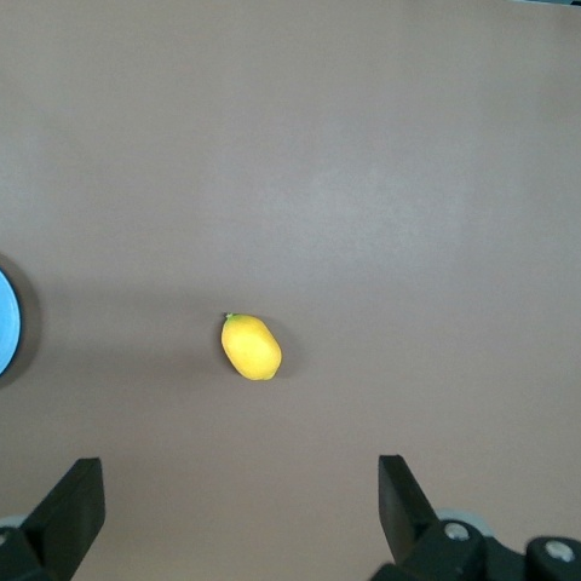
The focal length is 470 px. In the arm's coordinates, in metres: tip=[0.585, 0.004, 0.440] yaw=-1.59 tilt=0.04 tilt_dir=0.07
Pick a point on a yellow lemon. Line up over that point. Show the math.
Yellow lemon: at (252, 350)
Going straight down, the gripper lands at: (262, 311)
Gap right in the picture ≈ -0.011 m
Gap up in the picture ≈ -0.038 m
Picture right, in the arm's axes = (cos(yaw), sin(yaw)) = (cos(-1.59), sin(-1.59)) = (-0.019, -1.000)
Picture up, in the arm's axes = (-sin(yaw), cos(yaw)) = (1.000, -0.019)
Move = gap right × picture right + gap up × picture up = -0.011 × (-0.019, -1.000) + (-0.038) × (1.000, -0.019) = (-0.038, 0.012) m
Target = tip + move = (0.585, 0.004) + (-0.038, 0.012) = (0.547, 0.016) m
Length of the move = √((-0.038)² + 0.012²) = 0.040 m
Lined up before moving (within 0.02 m)? 0.040 ≥ 0.02, so no
